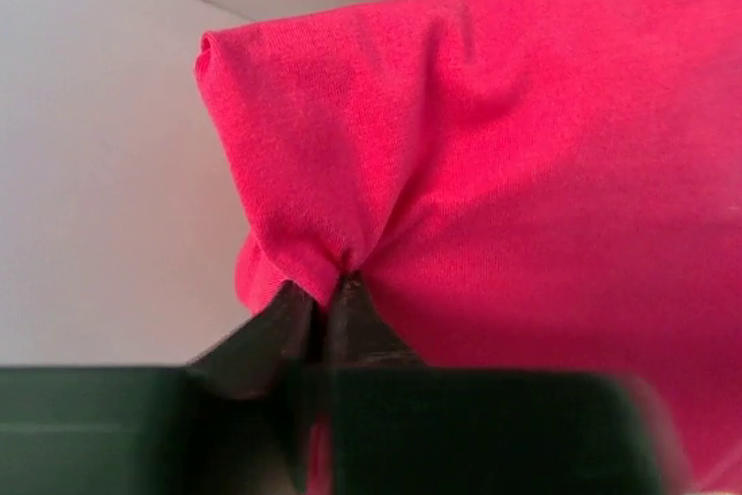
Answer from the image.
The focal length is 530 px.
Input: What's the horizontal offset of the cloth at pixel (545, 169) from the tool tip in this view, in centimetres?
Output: 5.5 cm right
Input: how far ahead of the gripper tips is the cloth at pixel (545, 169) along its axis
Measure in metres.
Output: 0.013 m
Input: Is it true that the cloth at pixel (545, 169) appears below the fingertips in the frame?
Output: no
